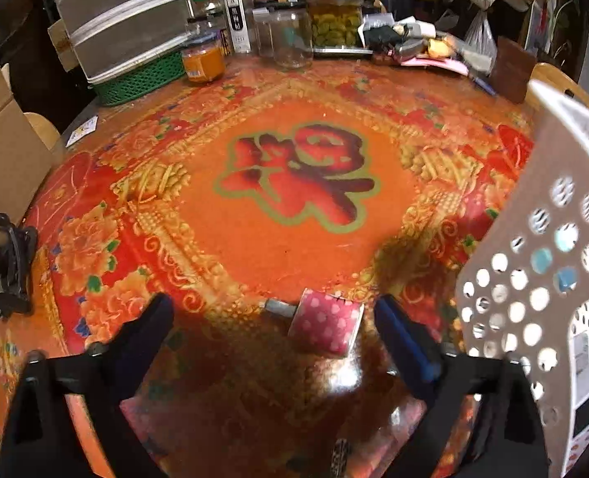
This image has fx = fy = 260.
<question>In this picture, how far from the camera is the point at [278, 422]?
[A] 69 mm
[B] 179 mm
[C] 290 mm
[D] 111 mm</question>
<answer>D</answer>
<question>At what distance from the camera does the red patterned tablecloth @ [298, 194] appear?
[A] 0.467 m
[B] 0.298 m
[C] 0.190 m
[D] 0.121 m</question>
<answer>C</answer>
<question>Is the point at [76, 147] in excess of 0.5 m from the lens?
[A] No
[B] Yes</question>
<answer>A</answer>
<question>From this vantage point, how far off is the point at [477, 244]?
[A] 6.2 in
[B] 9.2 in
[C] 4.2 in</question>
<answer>A</answer>
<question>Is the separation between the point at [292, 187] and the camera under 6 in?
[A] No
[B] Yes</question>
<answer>A</answer>
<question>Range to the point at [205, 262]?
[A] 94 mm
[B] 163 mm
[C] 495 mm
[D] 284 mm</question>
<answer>B</answer>
